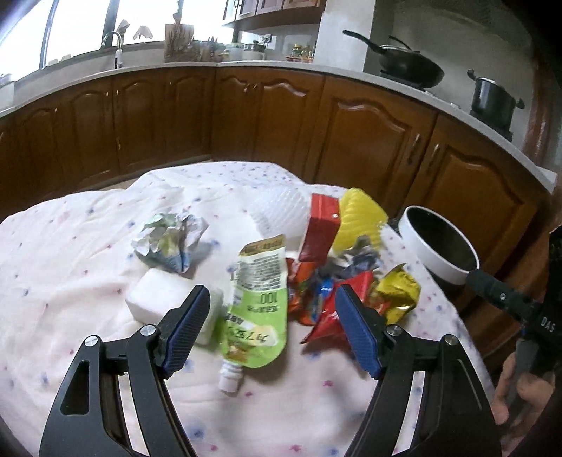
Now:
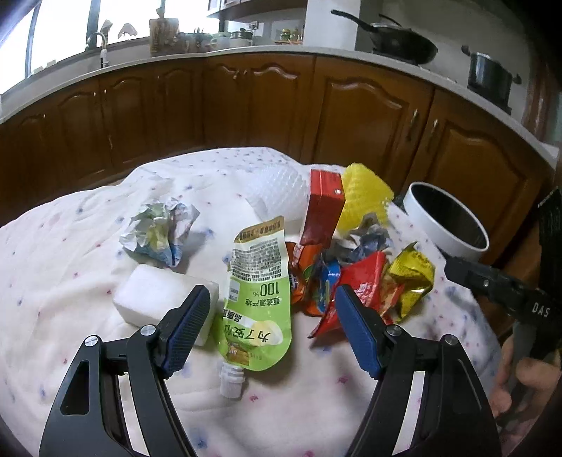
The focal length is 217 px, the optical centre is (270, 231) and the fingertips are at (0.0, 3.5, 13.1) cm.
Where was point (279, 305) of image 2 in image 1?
[276, 312]
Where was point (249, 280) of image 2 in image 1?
[251, 289]
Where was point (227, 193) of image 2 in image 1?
[233, 208]
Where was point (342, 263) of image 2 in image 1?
[334, 279]
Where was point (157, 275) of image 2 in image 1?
[167, 279]
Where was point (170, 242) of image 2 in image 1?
[180, 250]
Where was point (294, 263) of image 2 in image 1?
[292, 277]
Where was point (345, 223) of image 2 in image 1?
[340, 243]
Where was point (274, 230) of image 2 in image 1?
[276, 246]
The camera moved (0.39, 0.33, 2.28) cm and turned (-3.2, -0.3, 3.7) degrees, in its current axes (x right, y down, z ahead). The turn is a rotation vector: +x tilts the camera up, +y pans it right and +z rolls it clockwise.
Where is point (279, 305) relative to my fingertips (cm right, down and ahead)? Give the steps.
Match in image 1: (276, 312)
Lens distortion: small
Corrected for the turn = (276, 312) rotated by (3.2, 0.3, -3.7) degrees = (282, 298)
Disparity in y = 298 - 305 = -7 px, too small to triangulate
Estimated depth ≈ 13.9 cm
Right of the camera ≈ 0.6 cm
Down from the camera ≈ 4.9 cm
From the fingertips = (right, down, depth) - fingertips = (0.6, 4.9, 13.9) - (0.0, 3.5, 13.1) = (0.6, 1.4, 0.8) cm
Is that point where the fingertips would close? maybe
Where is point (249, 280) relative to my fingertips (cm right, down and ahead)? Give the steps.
Match in image 1: (251, 289)
Lens distortion: small
Corrected for the turn = (251, 289) rotated by (3.2, 0.3, -3.7) degrees = (256, 277)
Disparity in x = 256 - 249 = 7 px, too small to triangulate
Estimated depth ≈ 15.7 cm
Right of the camera = (x - centre x) · depth / focal length = (249 - 270) · 15.7 / 217 = -1.5 cm
Down from the camera = (y - centre y) · depth / focal length = (280 - 231) · 15.7 / 217 = 3.5 cm
From the fingertips = (right, down, depth) - fingertips = (-1.5, 3.5, 15.7) - (0.0, 3.5, 13.1) = (-1.5, 0.0, 2.6) cm
Is that point where the fingertips would close? no
